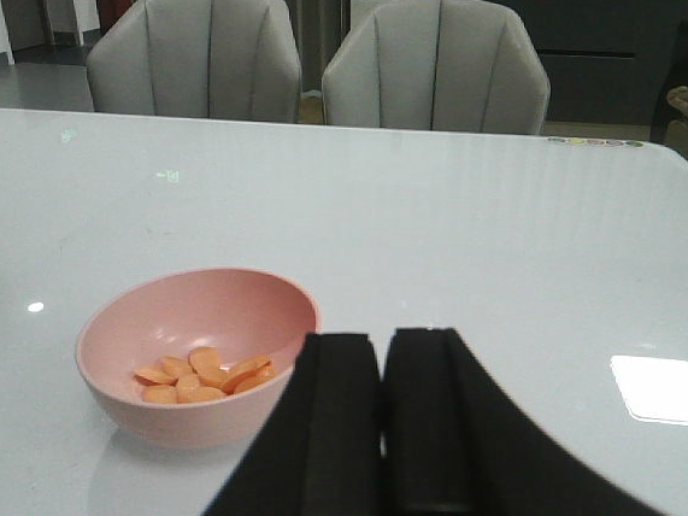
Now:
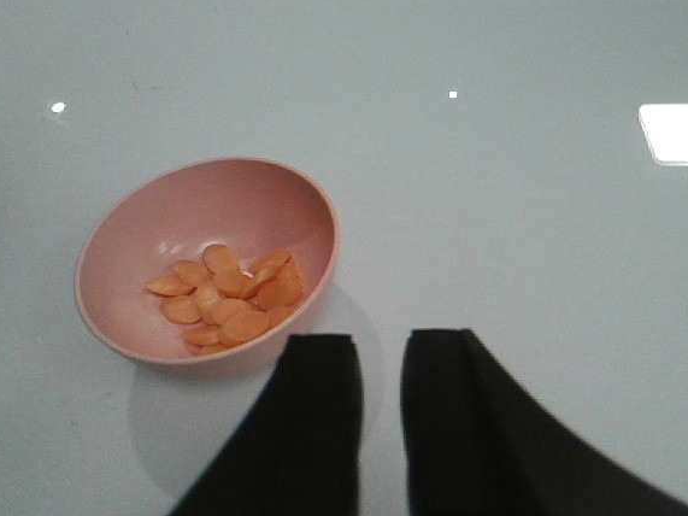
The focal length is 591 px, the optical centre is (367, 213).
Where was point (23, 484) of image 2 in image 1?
out of view
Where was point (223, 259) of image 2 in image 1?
[207, 359]
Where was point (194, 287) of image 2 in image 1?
[176, 378]
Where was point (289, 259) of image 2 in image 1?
[269, 363]
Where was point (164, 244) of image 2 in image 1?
[161, 331]
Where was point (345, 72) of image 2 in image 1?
[334, 238]
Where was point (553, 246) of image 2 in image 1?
[509, 382]
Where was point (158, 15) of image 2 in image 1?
[179, 184]
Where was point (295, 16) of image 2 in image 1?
[297, 197]
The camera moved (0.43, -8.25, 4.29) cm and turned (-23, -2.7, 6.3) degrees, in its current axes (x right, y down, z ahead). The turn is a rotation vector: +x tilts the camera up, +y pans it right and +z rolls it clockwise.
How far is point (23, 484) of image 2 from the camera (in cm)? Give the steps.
In image 1: out of view, so can't triangulate
Depth by eye ≈ 28.9 cm
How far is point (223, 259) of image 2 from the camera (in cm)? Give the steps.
In image 1: (207, 359)
Lens distortion: small
Without the rotation = (207, 359) rotated by (23, 2.7, -6.3) degrees = (243, 133)
Parallax in y = 133 - 259 = -126 px
Pixels from centre = 133 - 213 = -80 px
Depth = (focal length · move down - pixels from centre · move ahead) / parallax = (591 · (-8.25) - (-80) · 4.29) / (-126) = (-4875.75 - (-343.2)) / (-126) = -4532.55 / (-126) = 36.0 cm
